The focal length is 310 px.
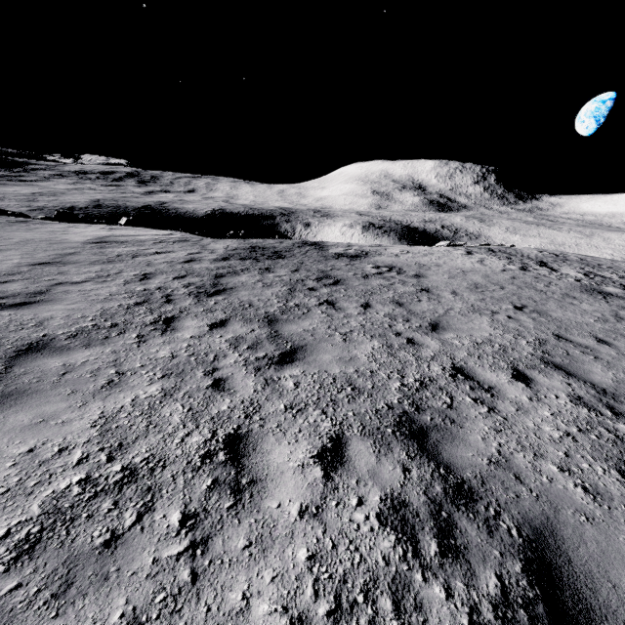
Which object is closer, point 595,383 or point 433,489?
point 433,489

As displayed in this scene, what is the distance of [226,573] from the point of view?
215 centimetres

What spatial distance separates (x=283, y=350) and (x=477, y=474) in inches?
138

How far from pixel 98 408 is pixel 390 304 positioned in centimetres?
732

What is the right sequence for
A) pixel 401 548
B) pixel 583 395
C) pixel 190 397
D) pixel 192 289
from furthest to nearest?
pixel 192 289, pixel 583 395, pixel 190 397, pixel 401 548

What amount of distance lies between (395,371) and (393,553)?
10.5ft

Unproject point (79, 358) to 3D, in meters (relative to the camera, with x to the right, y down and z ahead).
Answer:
(-3.58, 0.71, 4.80)

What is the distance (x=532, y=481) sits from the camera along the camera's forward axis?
3.30 m

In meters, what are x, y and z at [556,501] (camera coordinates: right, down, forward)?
(2.41, 1.87, 3.09)

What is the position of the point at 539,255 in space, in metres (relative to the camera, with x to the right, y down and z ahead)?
(17.41, -4.38, 23.97)

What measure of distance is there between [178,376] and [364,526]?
10.7 feet

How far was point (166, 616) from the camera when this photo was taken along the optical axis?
6.25ft

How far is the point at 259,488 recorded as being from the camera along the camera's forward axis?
284 cm

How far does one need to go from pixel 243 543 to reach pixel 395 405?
266 cm

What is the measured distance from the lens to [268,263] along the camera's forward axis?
1291 cm

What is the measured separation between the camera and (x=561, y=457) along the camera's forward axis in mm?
3693

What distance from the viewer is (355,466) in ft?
10.4

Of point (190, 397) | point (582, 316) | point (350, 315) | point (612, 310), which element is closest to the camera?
point (190, 397)

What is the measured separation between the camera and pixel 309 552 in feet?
7.64

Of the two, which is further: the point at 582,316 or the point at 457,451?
the point at 582,316

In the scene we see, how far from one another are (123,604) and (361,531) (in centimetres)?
167

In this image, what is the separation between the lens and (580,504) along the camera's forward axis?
10.2ft

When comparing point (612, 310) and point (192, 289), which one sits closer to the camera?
point (192, 289)
